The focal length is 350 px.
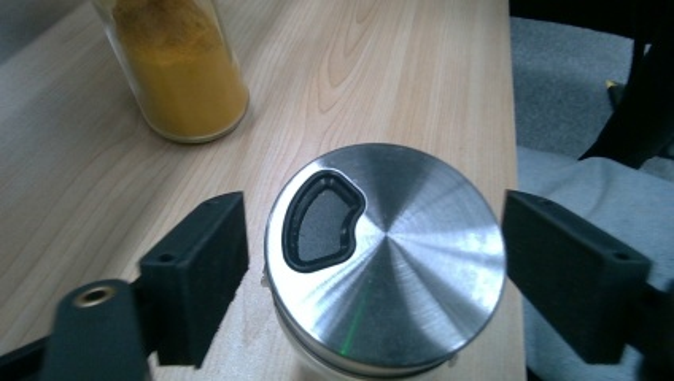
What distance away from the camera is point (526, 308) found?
26.0cm

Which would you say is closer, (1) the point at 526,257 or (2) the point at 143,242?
(1) the point at 526,257

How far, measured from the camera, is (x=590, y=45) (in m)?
1.500

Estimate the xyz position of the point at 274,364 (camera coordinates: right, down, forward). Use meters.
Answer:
(-0.041, 0.114, 0.225)

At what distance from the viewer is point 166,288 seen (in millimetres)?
67

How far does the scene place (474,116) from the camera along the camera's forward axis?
0.362m

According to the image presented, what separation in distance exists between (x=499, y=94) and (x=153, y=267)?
0.404 m

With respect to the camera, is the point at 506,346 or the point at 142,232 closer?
the point at 506,346

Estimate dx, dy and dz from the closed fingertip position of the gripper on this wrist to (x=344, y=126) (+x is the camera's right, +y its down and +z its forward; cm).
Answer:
(-0.3, -7.2, 23.1)

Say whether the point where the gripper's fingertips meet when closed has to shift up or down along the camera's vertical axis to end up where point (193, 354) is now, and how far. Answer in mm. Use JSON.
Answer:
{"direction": "down", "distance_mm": 27}

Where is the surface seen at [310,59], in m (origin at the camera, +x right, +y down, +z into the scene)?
(-0.031, -0.152, 0.398)

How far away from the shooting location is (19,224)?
0.877ft

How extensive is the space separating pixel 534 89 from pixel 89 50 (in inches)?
55.85

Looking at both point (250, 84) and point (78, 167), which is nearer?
point (78, 167)

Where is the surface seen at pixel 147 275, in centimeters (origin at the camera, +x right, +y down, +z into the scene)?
(-3.7, 1.7, 6.7)

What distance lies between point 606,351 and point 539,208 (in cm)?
3.2

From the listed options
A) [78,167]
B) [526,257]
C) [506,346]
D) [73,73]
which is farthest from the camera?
[73,73]

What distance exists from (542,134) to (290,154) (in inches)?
46.10

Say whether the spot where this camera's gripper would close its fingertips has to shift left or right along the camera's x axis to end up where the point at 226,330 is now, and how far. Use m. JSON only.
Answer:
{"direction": "left", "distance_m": 0.085}

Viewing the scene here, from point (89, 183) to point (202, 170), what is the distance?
0.306 feet

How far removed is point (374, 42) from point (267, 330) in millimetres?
350

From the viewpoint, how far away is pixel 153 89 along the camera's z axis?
0.270m

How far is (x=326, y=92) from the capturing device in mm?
370

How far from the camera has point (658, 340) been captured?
6.1 cm

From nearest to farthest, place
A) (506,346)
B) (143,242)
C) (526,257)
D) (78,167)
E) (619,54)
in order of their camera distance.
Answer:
(526,257) < (506,346) < (143,242) < (78,167) < (619,54)

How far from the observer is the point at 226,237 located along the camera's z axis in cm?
8.5

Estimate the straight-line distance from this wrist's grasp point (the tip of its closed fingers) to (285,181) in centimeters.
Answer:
19.9
